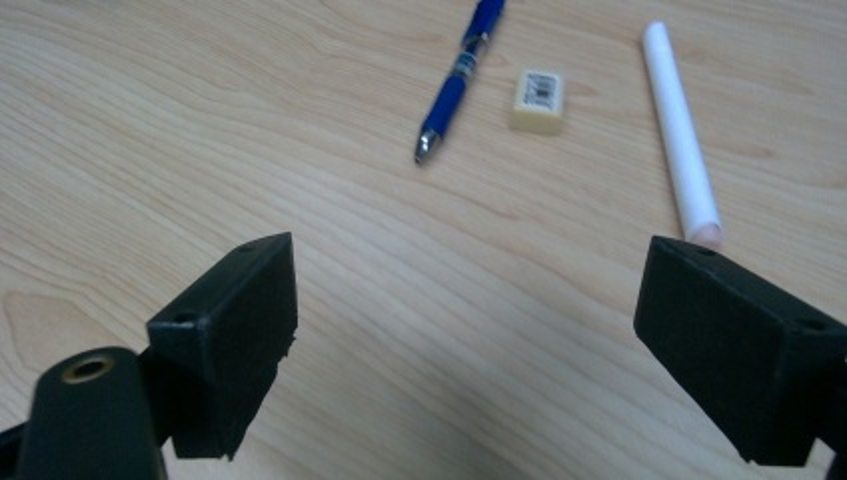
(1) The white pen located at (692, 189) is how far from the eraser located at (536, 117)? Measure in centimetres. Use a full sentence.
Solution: A string stretched from the eraser located at (536, 117) to the white pen located at (692, 189) would measure 7.1 cm.
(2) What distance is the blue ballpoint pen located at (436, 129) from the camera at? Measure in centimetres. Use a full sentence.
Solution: From the viewpoint of this photo, the blue ballpoint pen located at (436, 129) is 19.5 cm away.
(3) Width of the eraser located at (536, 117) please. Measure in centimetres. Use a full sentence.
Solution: The width across the eraser located at (536, 117) works out to 2.1 cm.
